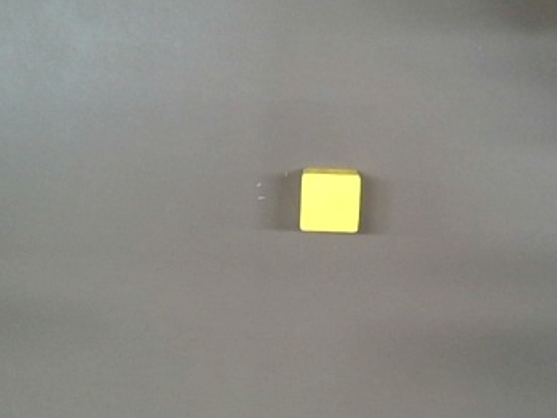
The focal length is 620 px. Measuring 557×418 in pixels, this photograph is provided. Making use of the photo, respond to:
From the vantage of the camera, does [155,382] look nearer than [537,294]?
No

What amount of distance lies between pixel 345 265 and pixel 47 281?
290 mm

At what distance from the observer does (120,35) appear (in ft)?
1.854

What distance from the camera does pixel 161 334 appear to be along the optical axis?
0.608 m

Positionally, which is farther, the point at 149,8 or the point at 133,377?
the point at 133,377

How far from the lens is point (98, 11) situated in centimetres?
56.3

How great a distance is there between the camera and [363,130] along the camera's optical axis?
56.3 cm

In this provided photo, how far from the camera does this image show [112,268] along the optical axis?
0.601 meters

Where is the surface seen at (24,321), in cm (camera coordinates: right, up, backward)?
(-25.0, -11.1, -61.6)

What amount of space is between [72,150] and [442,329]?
1.278 feet

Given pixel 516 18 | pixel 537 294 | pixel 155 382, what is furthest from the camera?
pixel 155 382

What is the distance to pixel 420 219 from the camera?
572 millimetres

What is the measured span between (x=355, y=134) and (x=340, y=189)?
0.079 m

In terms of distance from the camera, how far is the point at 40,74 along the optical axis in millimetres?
576

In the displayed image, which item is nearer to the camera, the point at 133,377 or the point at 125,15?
the point at 125,15

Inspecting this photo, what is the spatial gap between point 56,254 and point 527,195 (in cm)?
44.9

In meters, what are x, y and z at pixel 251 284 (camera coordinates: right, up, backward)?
(-0.026, -0.073, -0.594)

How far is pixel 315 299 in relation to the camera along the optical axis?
1.941 feet

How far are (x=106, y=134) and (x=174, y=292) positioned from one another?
0.532 ft

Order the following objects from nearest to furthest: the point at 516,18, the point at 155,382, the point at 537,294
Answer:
the point at 516,18 → the point at 537,294 → the point at 155,382

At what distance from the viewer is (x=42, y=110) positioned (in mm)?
581

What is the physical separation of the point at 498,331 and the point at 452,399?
8.3cm

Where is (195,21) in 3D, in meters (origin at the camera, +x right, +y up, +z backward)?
(-0.073, 0.167, -0.558)
